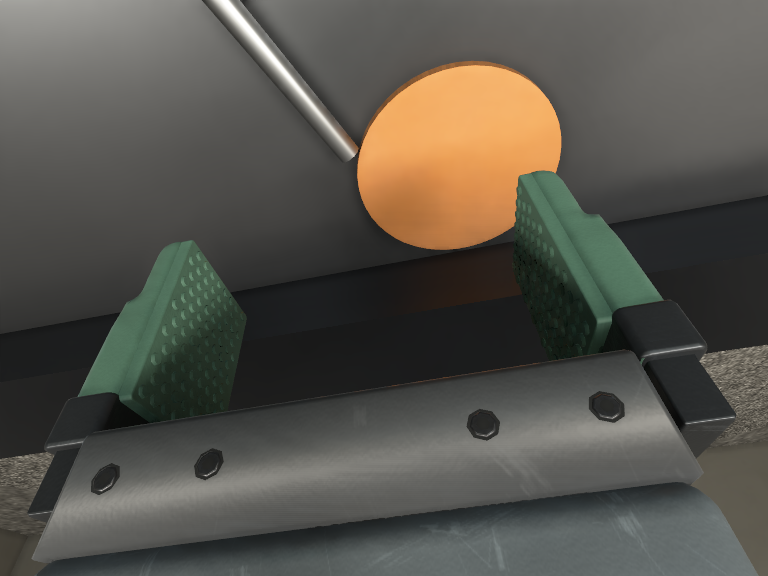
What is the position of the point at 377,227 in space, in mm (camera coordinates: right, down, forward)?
(-4, -33, 223)

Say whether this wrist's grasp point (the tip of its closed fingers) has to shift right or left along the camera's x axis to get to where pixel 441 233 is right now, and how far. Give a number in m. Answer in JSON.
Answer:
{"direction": "right", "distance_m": 0.037}

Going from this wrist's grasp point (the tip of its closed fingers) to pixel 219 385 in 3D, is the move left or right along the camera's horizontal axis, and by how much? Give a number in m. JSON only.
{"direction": "left", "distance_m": 0.042}

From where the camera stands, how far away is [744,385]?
2.184m

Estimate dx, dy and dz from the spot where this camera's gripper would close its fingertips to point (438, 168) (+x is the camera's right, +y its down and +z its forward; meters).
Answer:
(0.032, -0.046, 0.062)

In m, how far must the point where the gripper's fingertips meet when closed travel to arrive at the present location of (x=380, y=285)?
0.102

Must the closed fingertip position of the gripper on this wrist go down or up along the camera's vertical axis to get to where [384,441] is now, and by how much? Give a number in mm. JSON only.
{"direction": "down", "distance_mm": 34}

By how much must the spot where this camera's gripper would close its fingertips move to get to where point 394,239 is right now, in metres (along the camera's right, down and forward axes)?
(0.012, -0.017, 0.099)

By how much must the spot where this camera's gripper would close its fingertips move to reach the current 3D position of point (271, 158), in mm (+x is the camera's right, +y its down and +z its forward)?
(-46, -49, 59)

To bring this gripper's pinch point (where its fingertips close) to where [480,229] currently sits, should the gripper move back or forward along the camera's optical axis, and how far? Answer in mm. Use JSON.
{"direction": "forward", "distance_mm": 90}

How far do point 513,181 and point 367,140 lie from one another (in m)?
0.074

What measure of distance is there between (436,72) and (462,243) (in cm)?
9.2

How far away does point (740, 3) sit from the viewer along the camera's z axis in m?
0.156

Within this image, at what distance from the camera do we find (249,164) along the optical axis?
0.628 feet

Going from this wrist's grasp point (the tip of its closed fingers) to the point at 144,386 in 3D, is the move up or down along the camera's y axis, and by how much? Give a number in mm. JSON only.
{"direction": "down", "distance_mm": 32}

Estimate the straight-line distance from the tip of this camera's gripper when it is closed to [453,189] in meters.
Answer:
0.090

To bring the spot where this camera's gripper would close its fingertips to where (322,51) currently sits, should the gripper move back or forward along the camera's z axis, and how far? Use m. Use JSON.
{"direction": "forward", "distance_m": 0.028}

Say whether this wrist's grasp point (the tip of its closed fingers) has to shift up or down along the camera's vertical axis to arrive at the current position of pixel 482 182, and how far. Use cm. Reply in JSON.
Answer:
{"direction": "up", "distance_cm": 4.1}

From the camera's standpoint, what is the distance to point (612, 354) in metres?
0.065

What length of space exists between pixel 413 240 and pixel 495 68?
0.091 metres
